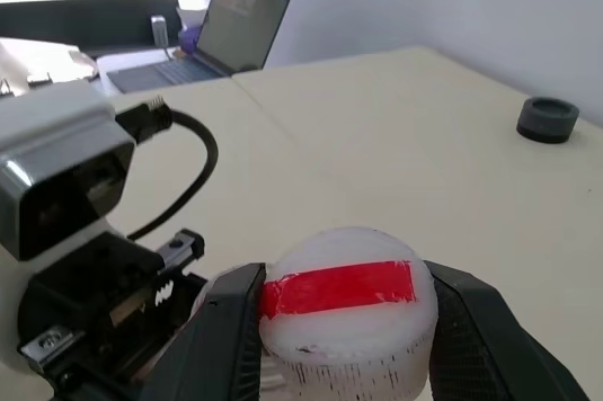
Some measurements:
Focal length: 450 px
If the plain red strip and the laptop were towed in a line straight toward the camera, would the plain red strip be in front?
A. no
B. yes
-> B.
To carry the laptop over to the plain red strip, should the arm head toward the right side of the frame?
A. yes
B. no
-> A.
Copying the photo's arrangement of the plain red strip and the laptop onto a shelf, which side would the plain red strip occupy, right or left?
A. left
B. right
-> B.
For which would a laser rangefinder at the camera measure a longer light flight time: the plain red strip or the laptop?
A. the plain red strip
B. the laptop
-> B.
